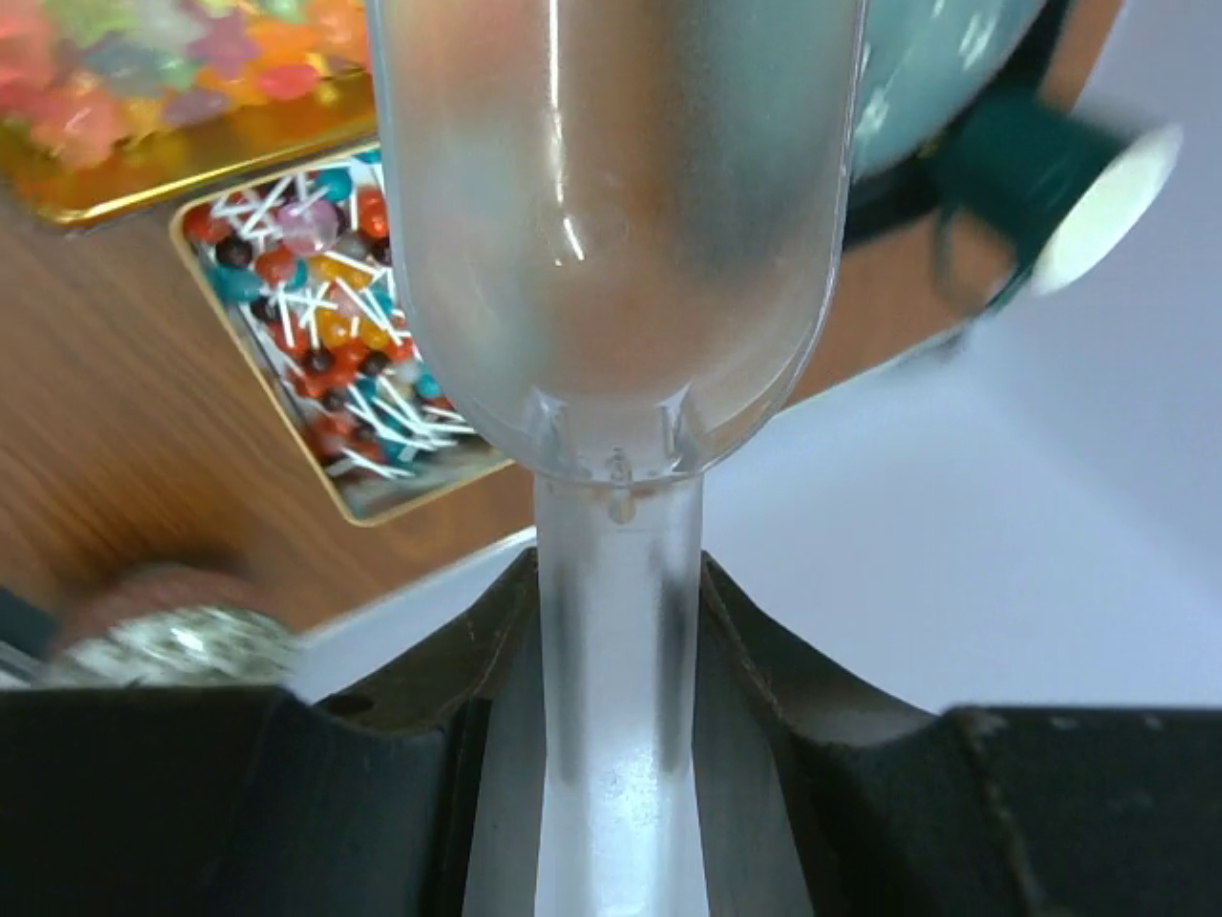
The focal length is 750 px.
Find the true width of the cup at (1058, 182). Tell me briefly.
Answer:
Just about 103 mm.
